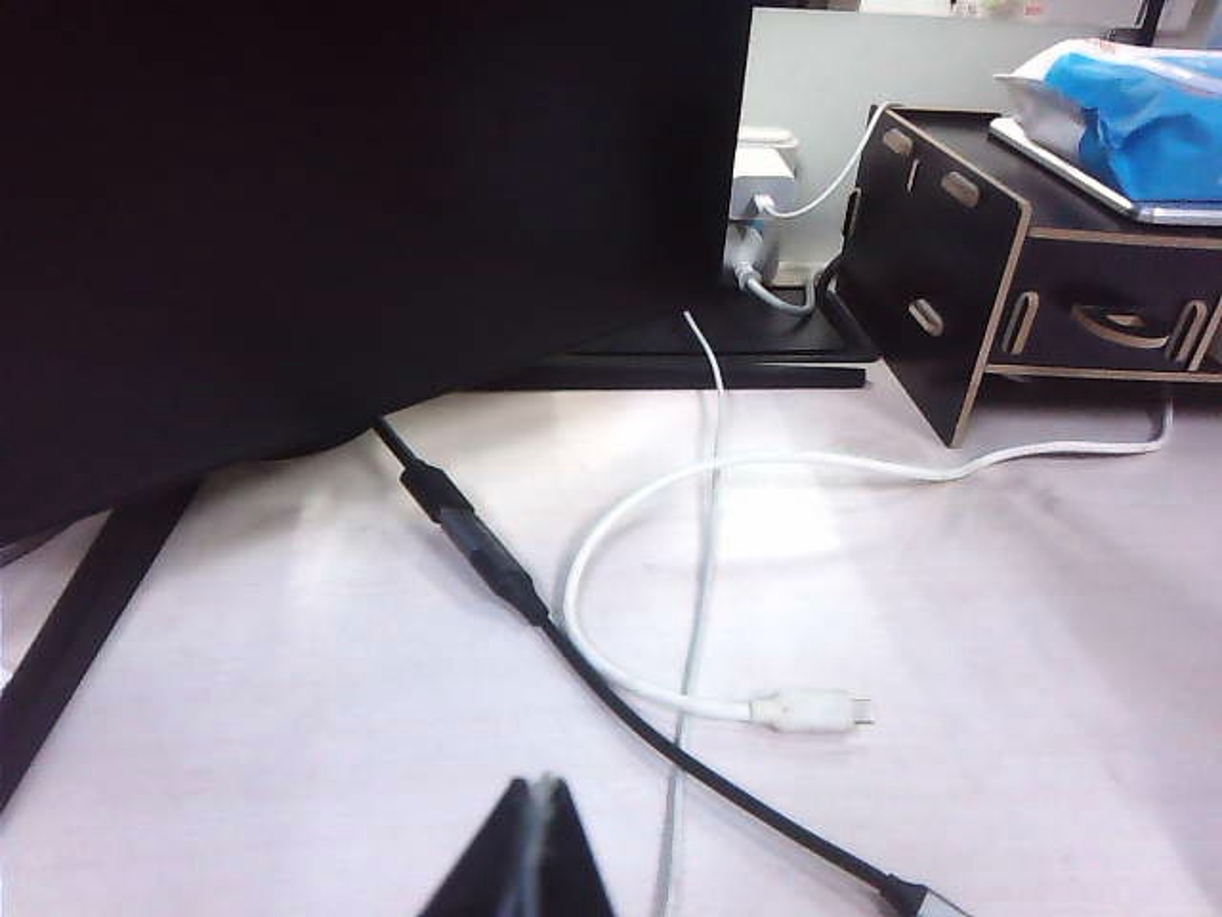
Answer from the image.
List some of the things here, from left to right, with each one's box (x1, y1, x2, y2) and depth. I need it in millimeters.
- black monitor: [0, 0, 752, 544], 260 mm
- black cable: [374, 418, 964, 917], 338 mm
- white USB cable: [563, 401, 1174, 732], 272 mm
- white power adapter: [729, 143, 796, 222], 502 mm
- black cable: [811, 252, 842, 317], 565 mm
- black wooden drawer organizer: [836, 109, 1222, 445], 406 mm
- blue wipes package: [1044, 52, 1222, 203], 363 mm

